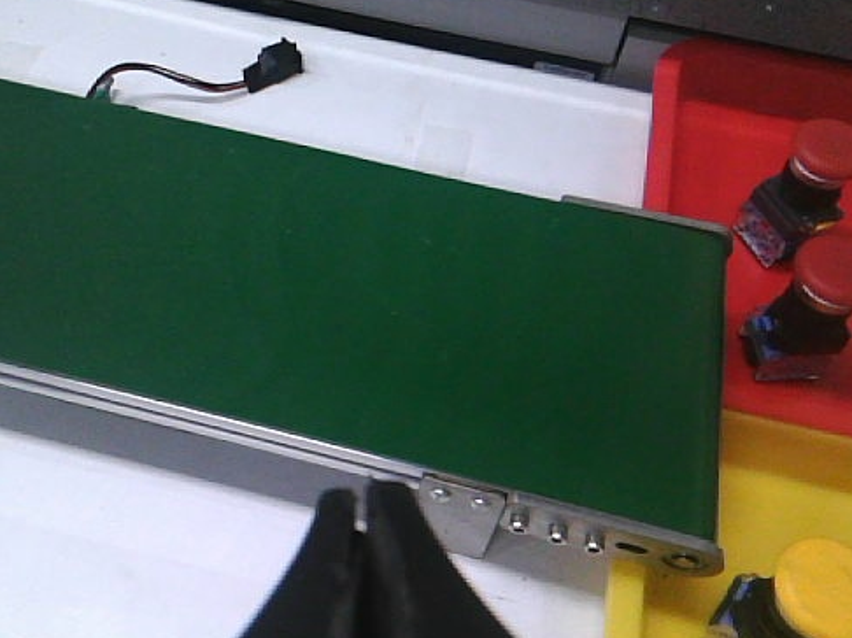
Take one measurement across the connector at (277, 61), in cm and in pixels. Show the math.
Actual span ≈ 3.9 cm
Opposite edges: (244, 78), (299, 51)
Apparent span = sqrt((299 - 244)^2 + (78 - 51)^2) = 61 px
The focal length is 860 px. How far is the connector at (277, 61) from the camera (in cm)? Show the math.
Depth = focal length * actual span / apparent span = 860 * 3.9 / 61 = 55.0 cm
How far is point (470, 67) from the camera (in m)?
0.557
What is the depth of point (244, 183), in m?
0.404
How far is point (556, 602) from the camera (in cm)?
37.3
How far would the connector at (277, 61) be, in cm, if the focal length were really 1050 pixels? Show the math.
Depth = focal length * actual span / apparent span = 1050 * 3.9 / 61 = 67.1 cm
